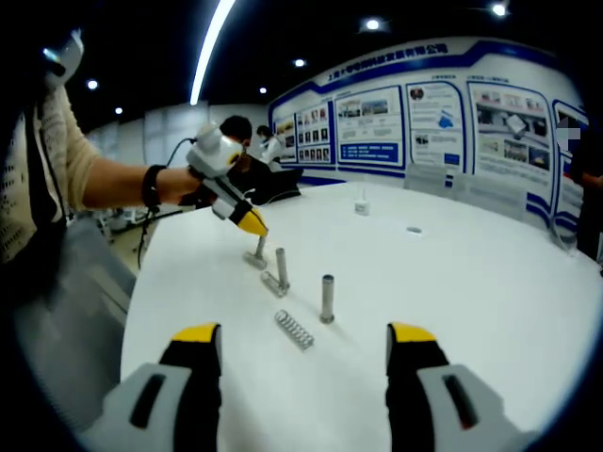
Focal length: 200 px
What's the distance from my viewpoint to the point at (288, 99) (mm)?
3402 millimetres

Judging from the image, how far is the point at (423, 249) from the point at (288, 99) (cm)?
416.5 centimetres

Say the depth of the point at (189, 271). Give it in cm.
30.4 centimetres

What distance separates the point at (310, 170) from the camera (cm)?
350.7 centimetres

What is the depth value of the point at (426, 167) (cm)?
158.9 centimetres

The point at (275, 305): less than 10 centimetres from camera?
No

